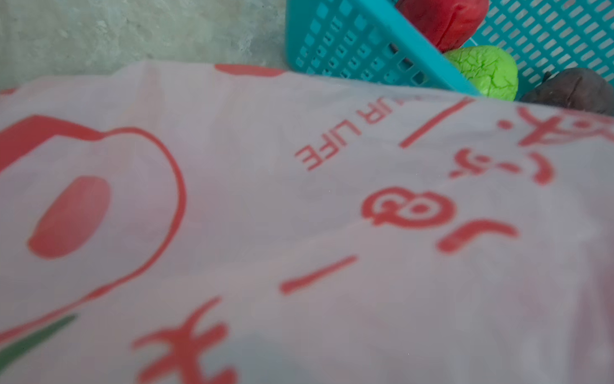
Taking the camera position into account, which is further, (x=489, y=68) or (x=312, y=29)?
(x=489, y=68)

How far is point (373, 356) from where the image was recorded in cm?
8.1

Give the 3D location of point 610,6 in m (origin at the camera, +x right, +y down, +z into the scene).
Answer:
(0.275, -0.158, 0.269)

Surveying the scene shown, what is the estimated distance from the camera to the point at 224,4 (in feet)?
0.71

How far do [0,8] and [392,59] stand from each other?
0.23 m

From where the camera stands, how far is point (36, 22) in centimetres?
16.1

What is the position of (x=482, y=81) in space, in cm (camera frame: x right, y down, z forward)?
(13.6, -8.1, 22.6)

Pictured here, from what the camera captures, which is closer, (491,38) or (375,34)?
(375,34)

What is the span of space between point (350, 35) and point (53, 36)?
0.18 metres

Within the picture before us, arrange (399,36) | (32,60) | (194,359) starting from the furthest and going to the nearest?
(32,60)
(399,36)
(194,359)

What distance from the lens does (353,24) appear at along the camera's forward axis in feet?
0.48

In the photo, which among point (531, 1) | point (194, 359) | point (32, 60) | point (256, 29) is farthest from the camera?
point (531, 1)

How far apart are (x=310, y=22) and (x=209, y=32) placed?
3.52 inches

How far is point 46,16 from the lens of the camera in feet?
0.54

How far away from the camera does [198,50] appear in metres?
0.20

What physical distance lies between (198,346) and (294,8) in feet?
0.55

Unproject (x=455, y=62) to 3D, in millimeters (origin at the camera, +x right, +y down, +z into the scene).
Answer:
(122, -100, 238)

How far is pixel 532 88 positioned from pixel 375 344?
1.232ft

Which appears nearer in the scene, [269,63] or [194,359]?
[194,359]

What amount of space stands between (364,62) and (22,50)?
8.01 inches

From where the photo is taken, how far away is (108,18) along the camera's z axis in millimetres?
179

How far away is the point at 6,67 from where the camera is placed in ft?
0.49

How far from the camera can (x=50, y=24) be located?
0.539 ft
